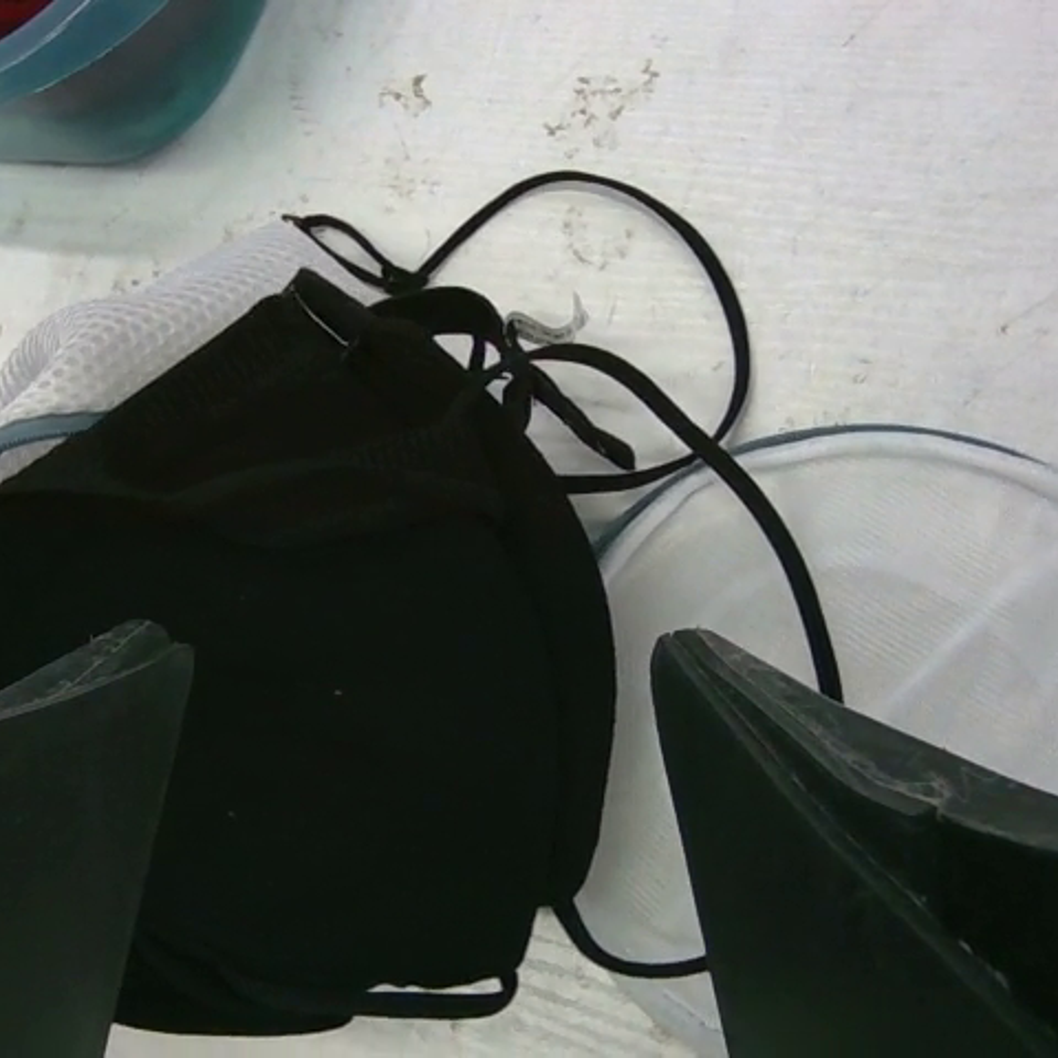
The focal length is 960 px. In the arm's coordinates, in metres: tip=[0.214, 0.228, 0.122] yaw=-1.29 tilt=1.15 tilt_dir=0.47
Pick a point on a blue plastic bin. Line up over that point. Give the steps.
Blue plastic bin: pixel (80, 65)
Going straight down, the gripper lands at: (535, 680)
Gap right in the image ≈ -0.130 m
Gap up in the image ≈ 0.183 m
Image right, in the arm's axes = (cos(yaw), sin(yaw)) = (cos(-1.29), sin(-1.29)) = (0.277, -0.961)
Image up, in the arm's axes = (-sin(yaw), cos(yaw)) = (0.961, 0.277)
Move = gap right × image right + gap up × image up = -0.130 × (0.277, -0.961) + 0.183 × (0.961, 0.277) = (0.140, 0.176) m
Goal = tip + move = (0.214, 0.228) + (0.140, 0.176) = (0.354, 0.404) m
Length of the move = √(0.140² + 0.176²) = 0.225 m
Lined up to begin with (within 0.02 m)? 0.225 ≥ 0.02, so no
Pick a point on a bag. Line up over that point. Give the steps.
Bag: pixel (307, 505)
Going straight down, the gripper lands at: (535, 680)
Gap right in the image ≈ -0.040 m
Gap up in the image ≈ 0.034 m
Image right, in the arm's axes = (cos(yaw), sin(yaw)) = (cos(-1.29), sin(-1.29)) = (0.277, -0.961)
Image up, in the arm's axes = (-sin(yaw), cos(yaw)) = (0.961, 0.277)
Move = gap right × image right + gap up × image up = -0.040 × (0.277, -0.961) + 0.034 × (0.961, 0.277) = (0.022, 0.048) m
Goal = tip + move = (0.214, 0.228) + (0.022, 0.048) = (0.236, 0.276) m
Length of the move = √(0.022² + 0.048²) = 0.053 m
Lined up to begin with (within 0.02 m)? 0.053 ≥ 0.02, so no
